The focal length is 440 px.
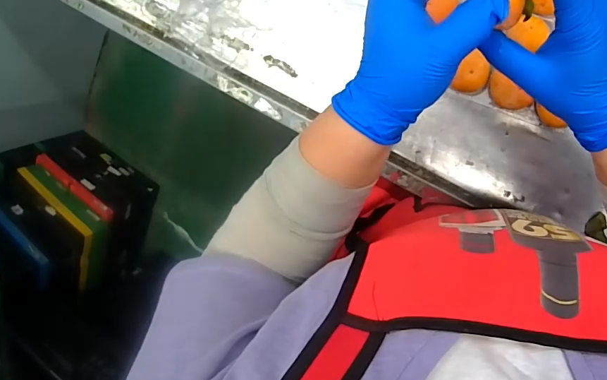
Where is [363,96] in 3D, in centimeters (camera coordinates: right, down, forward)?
(3.8, -5.9, 27.0)

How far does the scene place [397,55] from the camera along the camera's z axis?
0.816 ft

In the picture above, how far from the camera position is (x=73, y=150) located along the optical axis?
1.396 meters

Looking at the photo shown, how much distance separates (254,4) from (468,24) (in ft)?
1.061

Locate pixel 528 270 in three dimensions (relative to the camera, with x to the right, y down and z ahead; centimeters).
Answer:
(12.6, 4.9, 22.1)

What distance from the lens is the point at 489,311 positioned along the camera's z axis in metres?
0.203

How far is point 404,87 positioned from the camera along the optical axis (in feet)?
0.828

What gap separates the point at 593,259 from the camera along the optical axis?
8.72 inches

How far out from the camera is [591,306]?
0.644ft

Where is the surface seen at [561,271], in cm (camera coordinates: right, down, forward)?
(14.7, 5.1, 21.7)

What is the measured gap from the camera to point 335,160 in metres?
0.297

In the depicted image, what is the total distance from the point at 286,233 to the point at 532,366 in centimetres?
20.0

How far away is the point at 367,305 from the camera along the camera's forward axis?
0.718 feet

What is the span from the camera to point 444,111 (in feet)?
1.498
